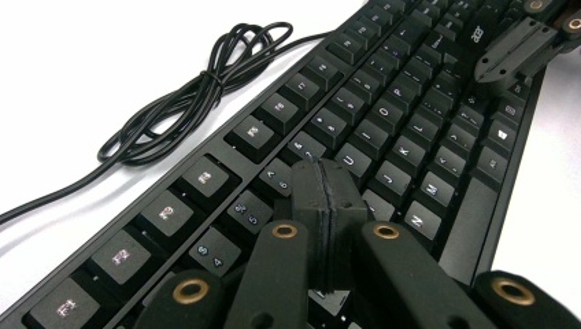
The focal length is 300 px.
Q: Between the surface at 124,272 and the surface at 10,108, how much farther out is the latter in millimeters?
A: 45 millimetres
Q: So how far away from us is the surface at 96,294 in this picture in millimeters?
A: 91 millimetres
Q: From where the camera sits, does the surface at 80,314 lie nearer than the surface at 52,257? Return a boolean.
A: true
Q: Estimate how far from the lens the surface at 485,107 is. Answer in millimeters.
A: 173 millimetres
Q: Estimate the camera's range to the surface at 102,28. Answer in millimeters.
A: 176 millimetres
